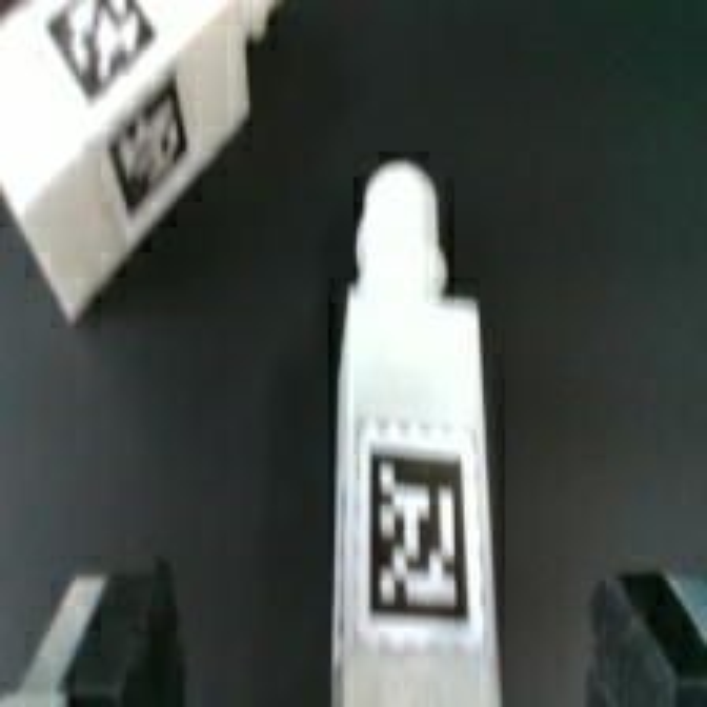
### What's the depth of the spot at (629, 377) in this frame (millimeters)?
152 mm.

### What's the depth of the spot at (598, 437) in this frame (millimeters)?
146 mm.

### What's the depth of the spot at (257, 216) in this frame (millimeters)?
150 mm.

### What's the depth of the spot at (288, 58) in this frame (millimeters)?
166 mm.

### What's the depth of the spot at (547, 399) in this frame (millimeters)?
147 mm.

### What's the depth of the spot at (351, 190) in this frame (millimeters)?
157 mm.

